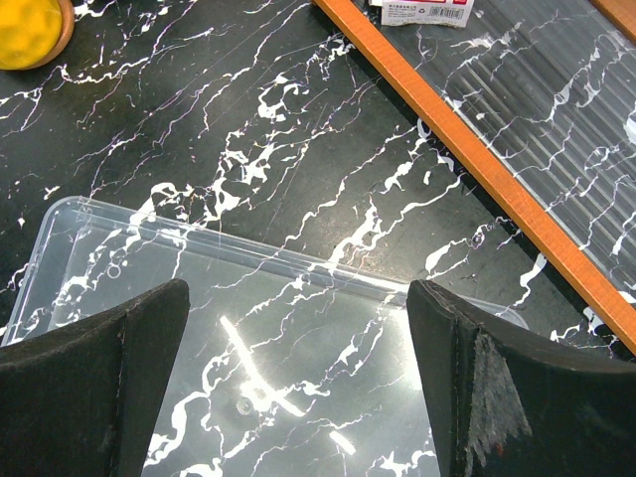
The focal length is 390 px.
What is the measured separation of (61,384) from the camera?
2.83 inches

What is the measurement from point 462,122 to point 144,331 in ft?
0.876

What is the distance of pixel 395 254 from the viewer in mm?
306

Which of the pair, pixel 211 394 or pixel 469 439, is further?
pixel 211 394

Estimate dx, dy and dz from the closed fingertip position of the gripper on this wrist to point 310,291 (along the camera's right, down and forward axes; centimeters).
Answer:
(0.2, 2.2, 15.6)

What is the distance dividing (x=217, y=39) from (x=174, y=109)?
72 mm

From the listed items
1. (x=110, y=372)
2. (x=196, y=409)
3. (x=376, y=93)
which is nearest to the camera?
(x=110, y=372)

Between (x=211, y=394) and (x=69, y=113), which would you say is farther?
(x=69, y=113)

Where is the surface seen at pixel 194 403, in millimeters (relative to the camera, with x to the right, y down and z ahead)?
(-96, 125, 299)

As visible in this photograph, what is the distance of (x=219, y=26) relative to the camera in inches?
13.24

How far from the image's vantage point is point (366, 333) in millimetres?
300

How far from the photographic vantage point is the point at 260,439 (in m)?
0.294

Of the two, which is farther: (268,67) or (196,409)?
(268,67)

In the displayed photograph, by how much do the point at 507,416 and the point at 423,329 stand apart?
0.054 metres

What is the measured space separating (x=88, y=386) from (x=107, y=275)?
0.865ft

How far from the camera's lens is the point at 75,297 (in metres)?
0.314

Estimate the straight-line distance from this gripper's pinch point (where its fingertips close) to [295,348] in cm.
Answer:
16.5

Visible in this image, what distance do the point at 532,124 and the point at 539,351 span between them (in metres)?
0.291

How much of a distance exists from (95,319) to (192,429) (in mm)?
238

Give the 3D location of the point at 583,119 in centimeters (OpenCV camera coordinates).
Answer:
(21.3, -9.8, 31.1)

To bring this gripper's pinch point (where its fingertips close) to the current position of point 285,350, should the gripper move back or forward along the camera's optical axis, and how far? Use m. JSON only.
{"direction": "forward", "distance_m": 0.152}

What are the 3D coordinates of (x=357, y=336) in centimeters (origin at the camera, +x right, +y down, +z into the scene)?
(3.0, 7.2, 30.0)

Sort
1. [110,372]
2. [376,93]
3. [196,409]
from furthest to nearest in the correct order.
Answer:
[376,93], [196,409], [110,372]

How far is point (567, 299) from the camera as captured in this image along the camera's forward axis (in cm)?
29.5

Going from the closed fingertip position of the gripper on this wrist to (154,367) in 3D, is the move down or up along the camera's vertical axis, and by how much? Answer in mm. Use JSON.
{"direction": "down", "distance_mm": 20}

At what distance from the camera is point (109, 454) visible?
0.090 meters

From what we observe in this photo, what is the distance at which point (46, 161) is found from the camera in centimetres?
32.9
